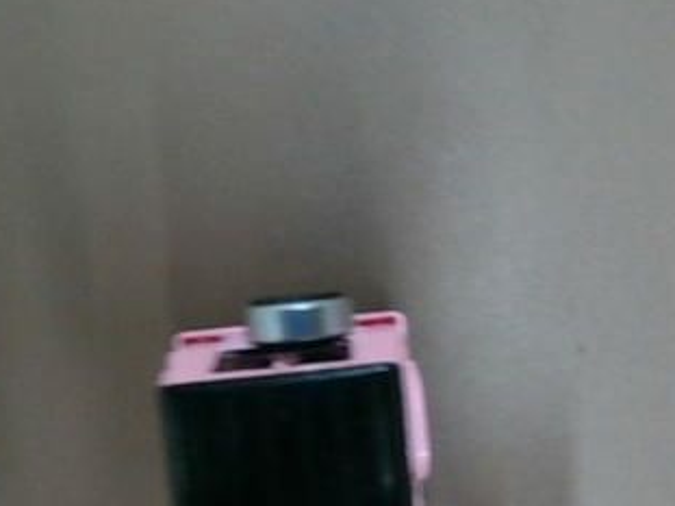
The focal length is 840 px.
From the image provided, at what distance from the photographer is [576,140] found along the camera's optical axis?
0.639ft

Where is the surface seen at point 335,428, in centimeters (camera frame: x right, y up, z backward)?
(0.0, -3.0, -14.3)

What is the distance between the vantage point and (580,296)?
194 millimetres

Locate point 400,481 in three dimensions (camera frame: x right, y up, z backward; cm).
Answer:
(1.1, -4.0, -14.3)

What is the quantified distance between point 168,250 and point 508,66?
0.289 feet

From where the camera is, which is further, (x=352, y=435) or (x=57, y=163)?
(x=57, y=163)

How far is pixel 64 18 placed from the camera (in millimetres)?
193

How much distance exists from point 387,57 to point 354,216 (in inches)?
1.43

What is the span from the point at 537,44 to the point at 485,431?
90mm

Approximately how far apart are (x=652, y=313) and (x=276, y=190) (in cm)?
9.2

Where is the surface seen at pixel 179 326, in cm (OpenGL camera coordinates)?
(-3.6, -1.7, -19.3)

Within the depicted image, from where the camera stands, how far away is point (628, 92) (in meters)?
0.195

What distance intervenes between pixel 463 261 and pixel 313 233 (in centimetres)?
3.5

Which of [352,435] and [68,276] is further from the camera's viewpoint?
[68,276]

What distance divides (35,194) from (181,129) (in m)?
0.035

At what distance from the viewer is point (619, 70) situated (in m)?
0.195

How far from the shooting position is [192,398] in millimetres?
144

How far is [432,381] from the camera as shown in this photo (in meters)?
0.193

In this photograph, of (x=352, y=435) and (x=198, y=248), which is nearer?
(x=352, y=435)

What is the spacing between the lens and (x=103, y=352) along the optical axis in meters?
0.192

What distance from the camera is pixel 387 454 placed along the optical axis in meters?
0.143
